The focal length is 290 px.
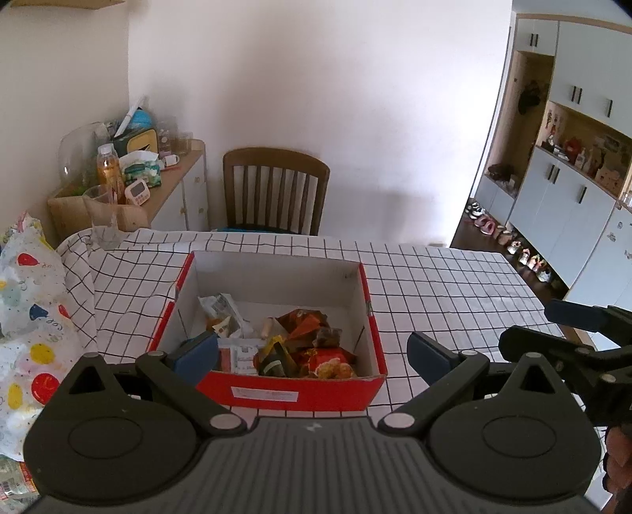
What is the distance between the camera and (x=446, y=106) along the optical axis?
102.4 cm

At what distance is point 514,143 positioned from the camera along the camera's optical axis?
235.5 centimetres

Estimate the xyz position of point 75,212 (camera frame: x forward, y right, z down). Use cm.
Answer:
(54.7, -58.4, -12.5)

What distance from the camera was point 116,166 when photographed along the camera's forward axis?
1.928ft

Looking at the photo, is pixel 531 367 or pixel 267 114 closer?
pixel 531 367

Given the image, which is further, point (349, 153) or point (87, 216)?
point (349, 153)

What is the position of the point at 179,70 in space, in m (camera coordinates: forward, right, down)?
(0.869, -0.509, -0.735)

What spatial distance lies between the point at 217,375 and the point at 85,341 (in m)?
0.281

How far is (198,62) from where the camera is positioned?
86.3 cm

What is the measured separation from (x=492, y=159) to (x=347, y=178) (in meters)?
2.283

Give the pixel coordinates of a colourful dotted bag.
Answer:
(28, 316)

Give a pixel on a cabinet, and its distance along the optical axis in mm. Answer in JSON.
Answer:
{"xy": [174, 186], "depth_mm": 790}

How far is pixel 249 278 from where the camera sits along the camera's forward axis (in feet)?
1.535

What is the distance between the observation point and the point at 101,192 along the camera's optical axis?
1.730 feet

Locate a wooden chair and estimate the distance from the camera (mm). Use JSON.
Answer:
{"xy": [277, 189], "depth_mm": 1189}

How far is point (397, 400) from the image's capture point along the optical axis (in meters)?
0.378

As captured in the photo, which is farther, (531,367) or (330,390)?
(330,390)

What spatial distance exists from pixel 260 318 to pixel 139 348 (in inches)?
8.06

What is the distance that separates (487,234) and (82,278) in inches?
111.70

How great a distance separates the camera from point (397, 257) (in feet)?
2.145

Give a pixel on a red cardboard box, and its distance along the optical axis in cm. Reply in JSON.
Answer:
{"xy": [300, 391], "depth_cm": 31.0}
